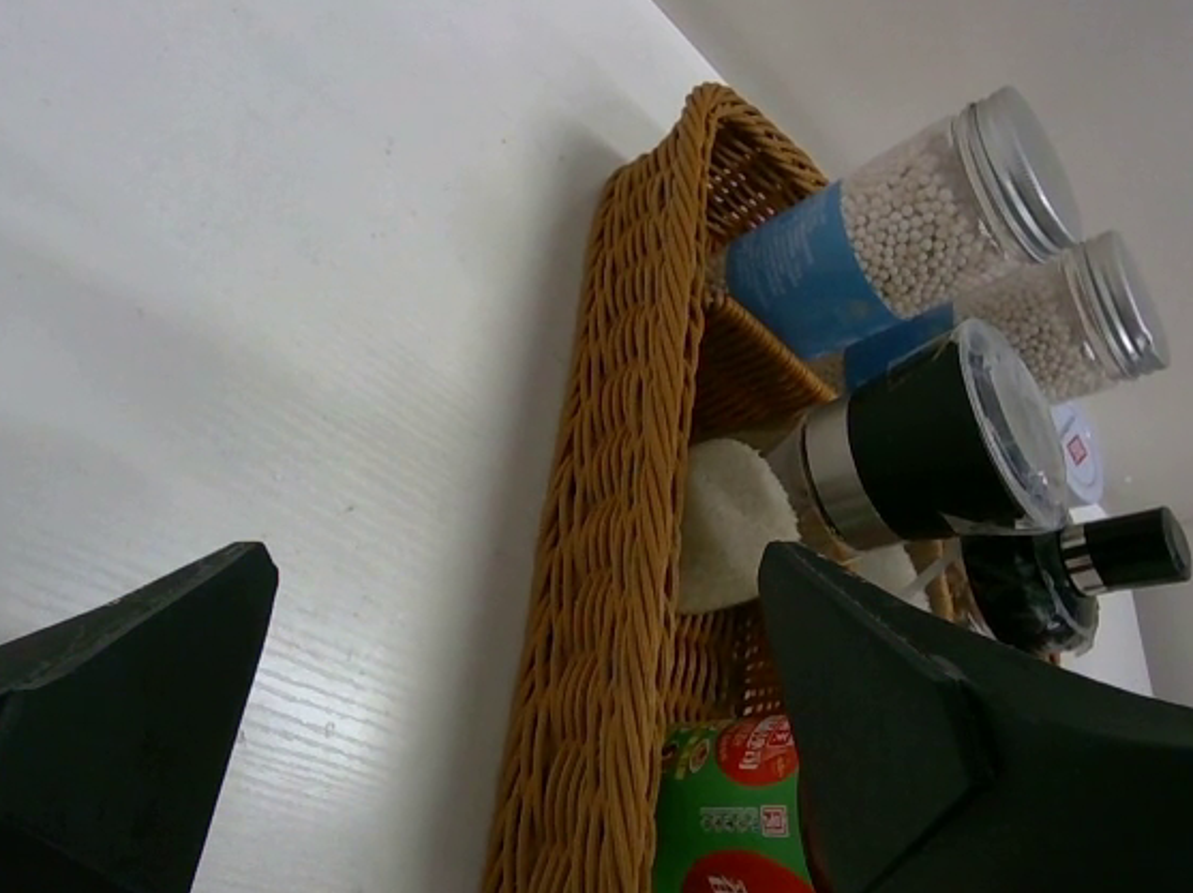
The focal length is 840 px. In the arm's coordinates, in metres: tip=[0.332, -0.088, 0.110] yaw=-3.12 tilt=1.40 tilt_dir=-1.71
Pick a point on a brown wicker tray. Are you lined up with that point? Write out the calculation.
Brown wicker tray: pixel (675, 365)
Going straight down, the gripper lands at: (266, 656)
Error right in the picture ≈ 0.093 m
Error up in the picture ≈ 0.096 m
Picture right, in the arm's axes = (cos(yaw), sin(yaw)) = (cos(-3.12), sin(-3.12)) = (-1.000, -0.022)
Picture up, in the arm's axes = (-sin(yaw), cos(yaw)) = (0.022, -1.000)
Move = error right × picture right + error up × picture up = 0.093 × (-1.000, -0.022) + 0.096 × (0.022, -1.000) = (-0.091, -0.098) m
New position = tip + move = (0.332, -0.088) + (-0.091, -0.098) = (0.241, -0.186) m
Length of the move = √((-0.091)² + (-0.098)²) = 0.134 m
Lined up (within 0.02 m)? 0.134 ≥ 0.02, so no
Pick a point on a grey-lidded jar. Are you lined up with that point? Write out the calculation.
Grey-lidded jar: pixel (962, 204)
Going straight down, the gripper lands at: (266, 656)
Error right in the picture ≈ 0.146 m
Error up in the picture ≈ 0.142 m
Picture right, in the arm's axes = (cos(yaw), sin(yaw)) = (cos(-3.12), sin(-3.12)) = (-1.000, -0.022)
Picture up, in the arm's axes = (-sin(yaw), cos(yaw)) = (0.022, -1.000)
Move = error right × picture right + error up × picture up = 0.146 × (-1.000, -0.022) + 0.142 × (0.022, -1.000) = (-0.143, -0.145) m
New position = tip + move = (0.332, -0.088) + (-0.143, -0.145) = (0.189, -0.233) m
Length of the move = √((-0.143)² + (-0.145)²) = 0.204 m
Lined up (within 0.02 m)? 0.204 ≥ 0.02, so no
